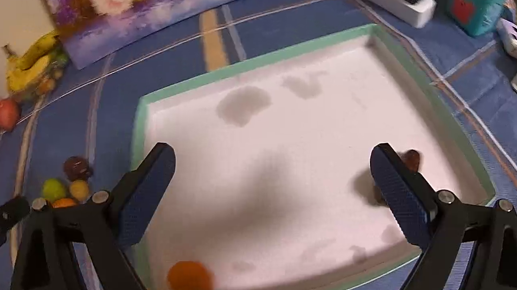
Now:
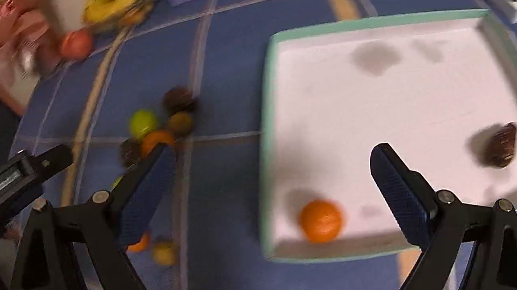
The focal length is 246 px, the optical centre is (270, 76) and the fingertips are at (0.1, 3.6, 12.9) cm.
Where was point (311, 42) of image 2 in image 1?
[178, 99]
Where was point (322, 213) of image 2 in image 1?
[187, 273]
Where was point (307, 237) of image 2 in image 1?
out of view
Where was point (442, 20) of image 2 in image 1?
[321, 47]
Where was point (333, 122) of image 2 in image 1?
[197, 181]
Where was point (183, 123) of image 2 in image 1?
[78, 190]
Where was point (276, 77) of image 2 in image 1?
[143, 142]
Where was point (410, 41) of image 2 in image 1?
[283, 79]
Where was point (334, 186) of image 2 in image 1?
[201, 246]
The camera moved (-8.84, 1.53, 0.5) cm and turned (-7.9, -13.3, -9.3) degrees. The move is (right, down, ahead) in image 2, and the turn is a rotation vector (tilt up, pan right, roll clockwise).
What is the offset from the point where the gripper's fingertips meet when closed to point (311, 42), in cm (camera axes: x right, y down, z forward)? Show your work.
Same point in image 1: (178, 99)
Lens distortion: too large to triangulate
Depth by eye ≈ 28.1 cm
Right of the camera ≈ 4.8 cm
Down from the camera ≈ -4.0 cm
From the fingertips = (right, down, depth) − fingertips = (4.8, -4.0, 28.1) − (0.1, 3.6, 12.9) = (4.7, -7.6, 15.2) cm
Would the fingertips close on that exact spot? no
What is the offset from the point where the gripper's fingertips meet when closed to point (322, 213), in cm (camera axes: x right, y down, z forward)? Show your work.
Same point in image 1: (187, 273)
Lens distortion: too large to triangulate
Depth by eye ≈ 15.6 cm
Right of the camera ≈ 3.8 cm
Down from the camera ≈ 9.9 cm
From the fingertips = (right, down, depth) − fingertips = (3.8, 9.9, 15.6) − (0.1, 3.6, 12.9) = (3.7, 6.3, 2.7) cm
Would the fingertips close on that exact spot? no
